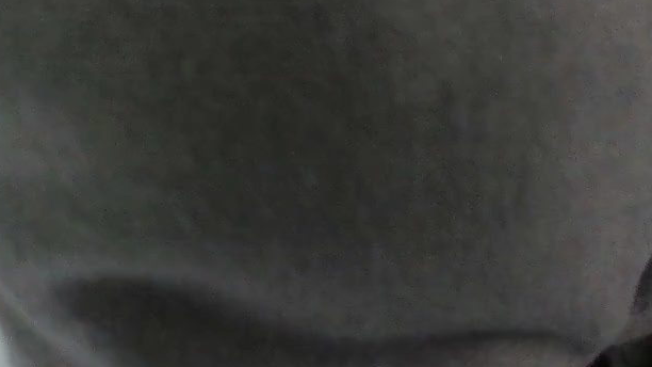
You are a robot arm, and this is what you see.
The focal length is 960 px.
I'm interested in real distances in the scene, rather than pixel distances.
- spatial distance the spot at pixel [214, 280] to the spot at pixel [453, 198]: 0.022 meters.
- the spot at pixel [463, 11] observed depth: 0.080 meters.
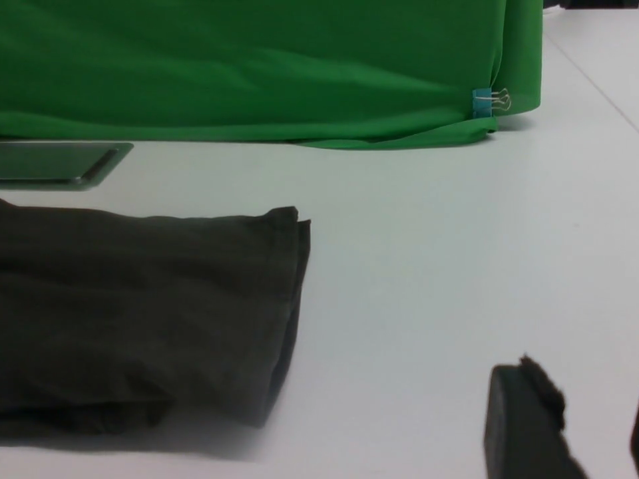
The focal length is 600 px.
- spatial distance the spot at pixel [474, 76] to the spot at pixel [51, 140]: 0.474 meters.
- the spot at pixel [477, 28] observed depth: 0.601 meters.
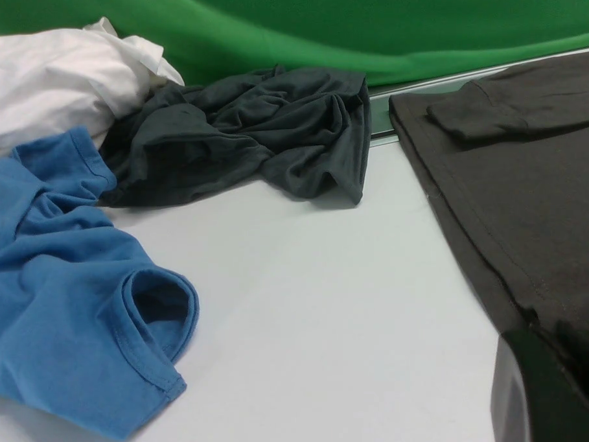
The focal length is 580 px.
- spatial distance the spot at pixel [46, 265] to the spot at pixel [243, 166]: 0.194 meters.
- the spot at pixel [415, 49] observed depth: 0.623 meters.
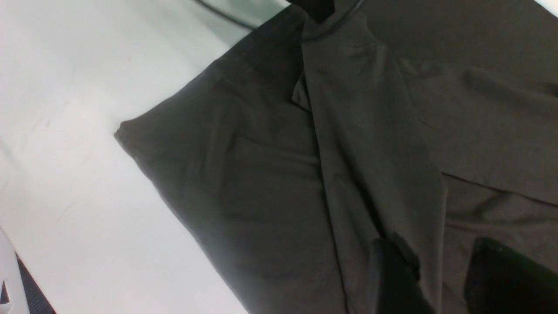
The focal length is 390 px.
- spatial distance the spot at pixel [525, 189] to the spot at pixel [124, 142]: 0.426 meters.
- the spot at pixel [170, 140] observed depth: 0.437 meters.
